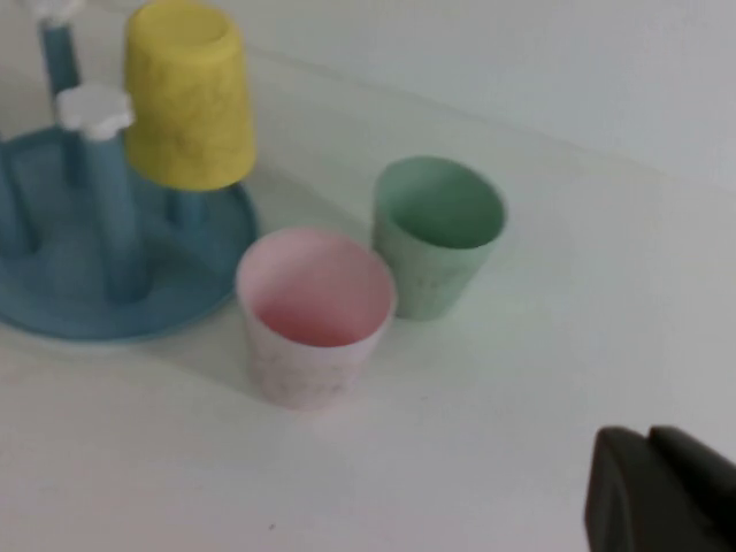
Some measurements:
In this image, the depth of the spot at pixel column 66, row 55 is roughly 39 centimetres.
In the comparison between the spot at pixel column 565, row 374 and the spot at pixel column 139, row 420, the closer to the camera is the spot at pixel column 139, row 420.
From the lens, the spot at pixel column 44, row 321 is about 39 centimetres away.
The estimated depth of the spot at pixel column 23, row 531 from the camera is 33 centimetres.
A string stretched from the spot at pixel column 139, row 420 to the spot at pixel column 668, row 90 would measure 47 centimetres.
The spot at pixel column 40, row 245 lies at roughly 42 centimetres from the camera.
